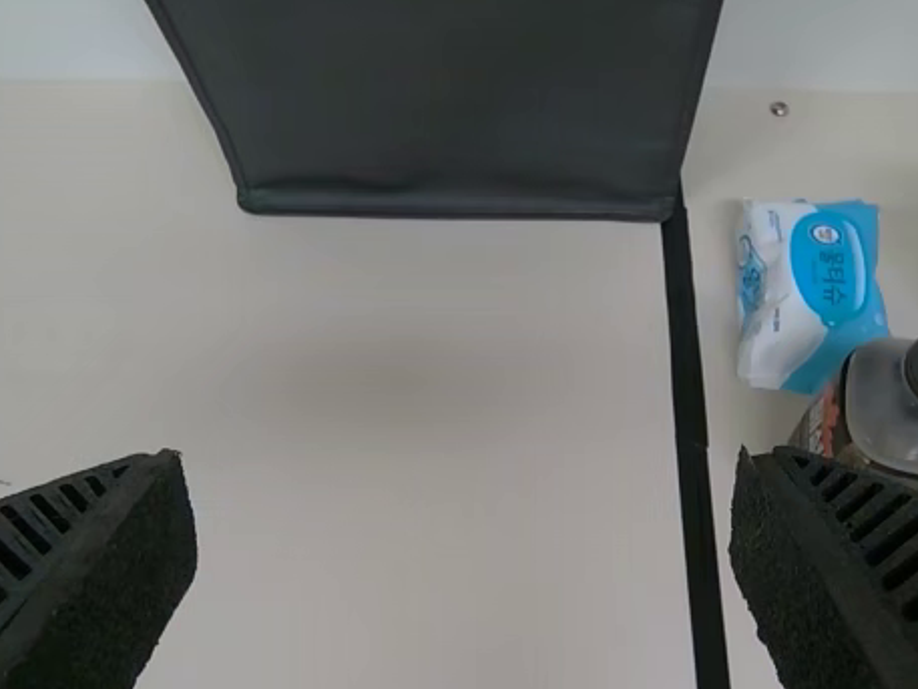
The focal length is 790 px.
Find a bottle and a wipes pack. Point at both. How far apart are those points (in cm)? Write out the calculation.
Bottle: at (904, 410), depth ~ 33.5 cm
Wipes pack: at (810, 300), depth ~ 45.7 cm
Gap in the image plane ~ 6.6 cm
Depth gap = 45.7 - 33.5 = 12.2 cm
Distance = sqrt(gap in the image plane**2 + depth gap**2) = sqrt(6.6**2 + 12.2**2) = 13.9 cm
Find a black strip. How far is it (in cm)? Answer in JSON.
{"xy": [681, 300], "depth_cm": 51.9}
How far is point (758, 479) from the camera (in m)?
0.10
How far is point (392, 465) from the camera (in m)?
0.47
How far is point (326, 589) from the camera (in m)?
0.43
